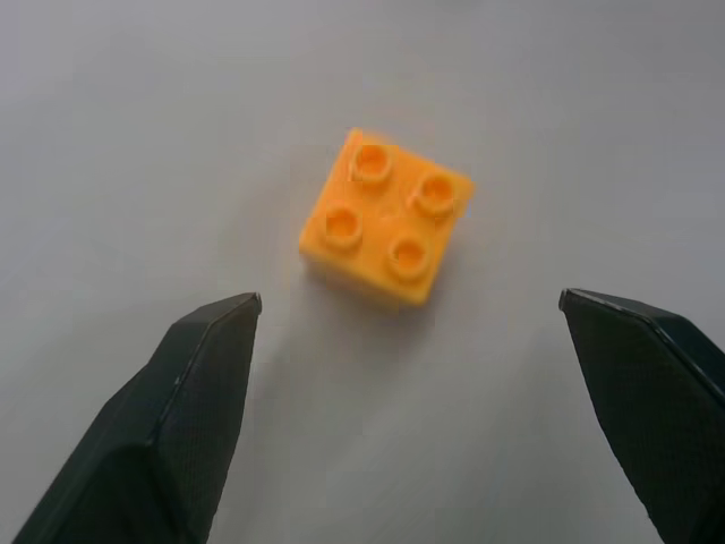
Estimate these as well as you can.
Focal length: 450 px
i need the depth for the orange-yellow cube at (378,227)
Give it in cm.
10.6

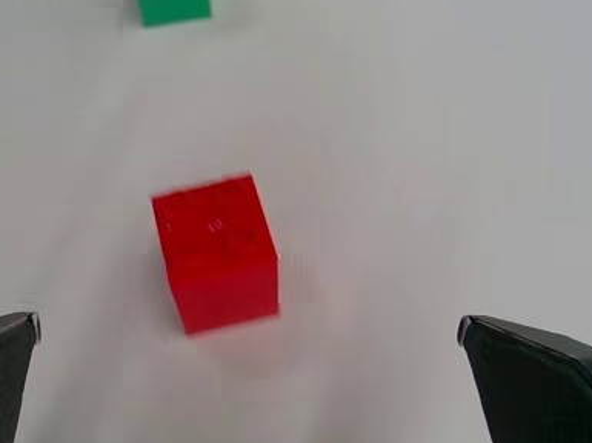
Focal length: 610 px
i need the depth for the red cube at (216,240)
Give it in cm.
16.9

